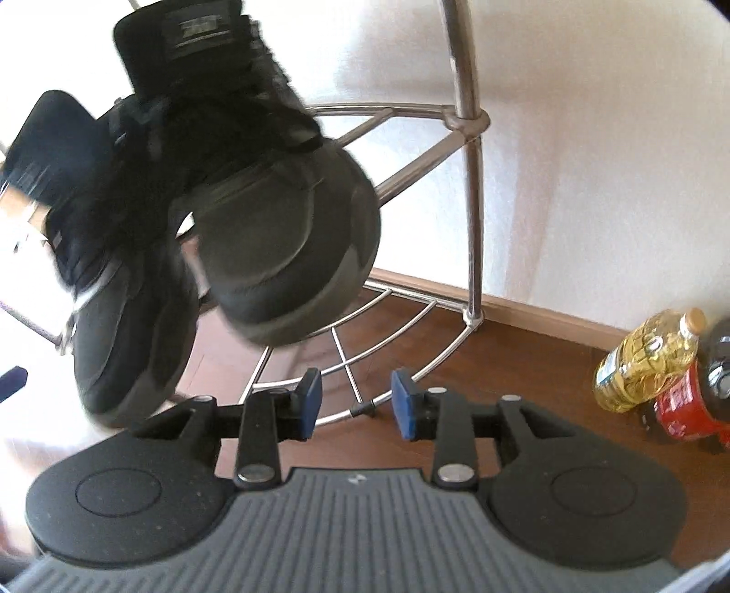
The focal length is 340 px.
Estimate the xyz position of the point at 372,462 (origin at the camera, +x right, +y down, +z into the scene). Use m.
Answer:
(0.027, 0.301, 0.585)

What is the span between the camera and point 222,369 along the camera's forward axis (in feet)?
2.52

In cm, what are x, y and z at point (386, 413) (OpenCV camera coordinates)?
(5.5, 21.4, 62.3)

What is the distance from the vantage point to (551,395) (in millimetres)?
546

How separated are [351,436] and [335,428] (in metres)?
0.04

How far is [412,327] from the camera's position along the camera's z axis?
68.1 centimetres

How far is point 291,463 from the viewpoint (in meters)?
0.62

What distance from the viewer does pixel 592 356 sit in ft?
1.83

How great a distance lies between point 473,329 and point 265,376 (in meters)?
0.45

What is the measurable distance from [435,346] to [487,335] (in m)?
0.10

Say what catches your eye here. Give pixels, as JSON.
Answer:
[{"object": "rack", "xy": [470, 122]}]

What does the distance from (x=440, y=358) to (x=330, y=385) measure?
224 millimetres

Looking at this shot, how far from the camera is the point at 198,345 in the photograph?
0.82m

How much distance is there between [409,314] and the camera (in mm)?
700

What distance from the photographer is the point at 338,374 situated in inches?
26.71
